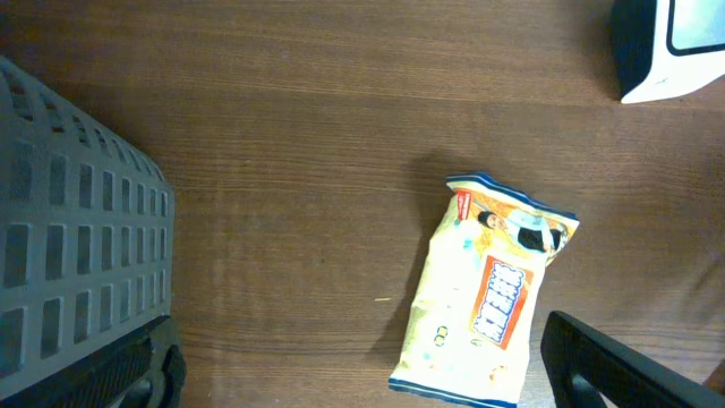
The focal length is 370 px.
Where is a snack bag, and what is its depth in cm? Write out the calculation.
Position in the image: (502, 234)
Edge pixels: (421, 276), (532, 309)
Size in the image = √((532 - 421)² + (309 - 276)²) = 116 px
Real size ≈ 10.9 cm
Depth = focal length × real size / size in the image = 370 × 10.9 / 116 = 34.8 cm
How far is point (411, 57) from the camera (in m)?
0.401
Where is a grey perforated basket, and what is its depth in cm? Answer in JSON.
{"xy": [86, 193], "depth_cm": 20.2}
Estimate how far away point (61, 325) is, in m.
0.179
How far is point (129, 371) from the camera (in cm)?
7.9
